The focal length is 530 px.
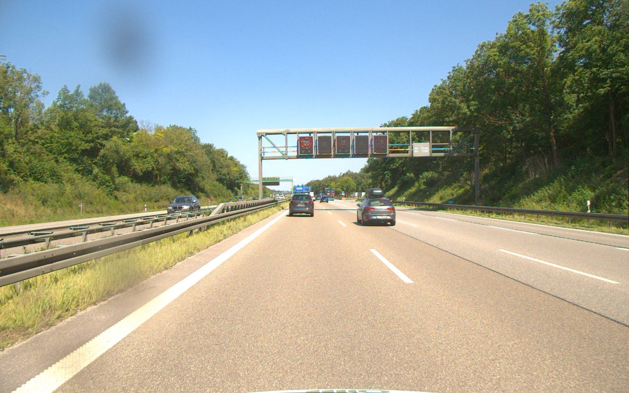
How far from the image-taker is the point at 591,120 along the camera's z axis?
42722 millimetres

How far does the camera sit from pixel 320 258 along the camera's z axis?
12986mm

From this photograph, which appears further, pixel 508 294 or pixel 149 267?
pixel 149 267

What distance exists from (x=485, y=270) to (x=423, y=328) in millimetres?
5208

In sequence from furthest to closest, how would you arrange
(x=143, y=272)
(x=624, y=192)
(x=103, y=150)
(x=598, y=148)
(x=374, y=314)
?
(x=103, y=150) > (x=598, y=148) > (x=624, y=192) > (x=143, y=272) > (x=374, y=314)

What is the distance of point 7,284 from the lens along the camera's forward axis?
620cm

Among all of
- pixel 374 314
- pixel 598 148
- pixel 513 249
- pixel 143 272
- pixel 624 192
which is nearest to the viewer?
pixel 374 314

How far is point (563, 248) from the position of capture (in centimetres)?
1524

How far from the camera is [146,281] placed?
9206 millimetres

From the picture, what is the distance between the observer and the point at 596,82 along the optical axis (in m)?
40.0

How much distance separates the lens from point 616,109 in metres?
43.2

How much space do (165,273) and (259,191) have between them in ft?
146

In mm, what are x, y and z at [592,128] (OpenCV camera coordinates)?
(21366, -4866, 41487)

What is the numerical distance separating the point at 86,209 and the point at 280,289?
58997mm

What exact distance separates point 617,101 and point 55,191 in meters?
56.4

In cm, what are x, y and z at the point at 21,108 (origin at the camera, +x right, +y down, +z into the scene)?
(-3253, -886, 5775)

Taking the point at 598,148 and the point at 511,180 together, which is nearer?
the point at 598,148

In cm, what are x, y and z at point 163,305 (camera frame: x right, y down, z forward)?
(-216, 147, 732)

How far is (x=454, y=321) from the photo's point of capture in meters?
6.56

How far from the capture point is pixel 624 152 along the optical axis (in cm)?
3619

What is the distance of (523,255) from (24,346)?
11346 mm

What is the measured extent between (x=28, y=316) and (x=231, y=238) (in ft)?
41.9
